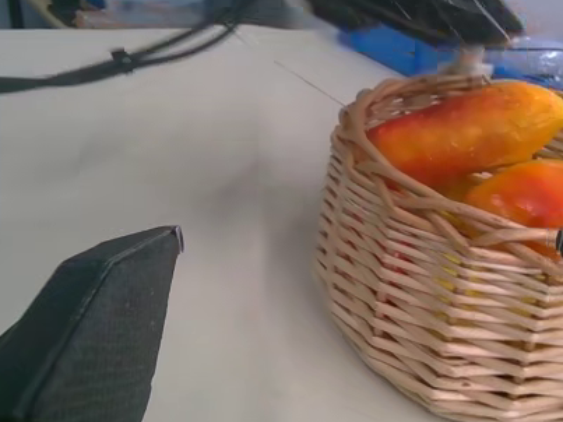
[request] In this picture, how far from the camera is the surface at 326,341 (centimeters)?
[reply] 27.8 centimeters
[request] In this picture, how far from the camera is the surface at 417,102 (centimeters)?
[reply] 34.4 centimeters
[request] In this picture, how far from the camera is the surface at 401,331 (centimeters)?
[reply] 24.4 centimeters
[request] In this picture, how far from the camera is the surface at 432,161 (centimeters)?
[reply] 29.1 centimeters
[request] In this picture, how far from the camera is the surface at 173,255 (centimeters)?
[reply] 10.1 centimeters
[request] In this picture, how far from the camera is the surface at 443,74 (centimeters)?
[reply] 34.9 centimeters
